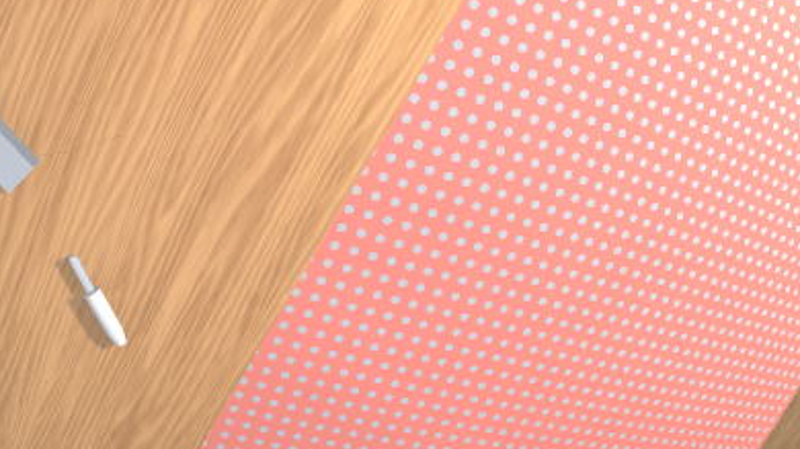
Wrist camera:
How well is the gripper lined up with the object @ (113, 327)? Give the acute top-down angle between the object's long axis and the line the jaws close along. 72°.
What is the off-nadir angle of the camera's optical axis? 26°.
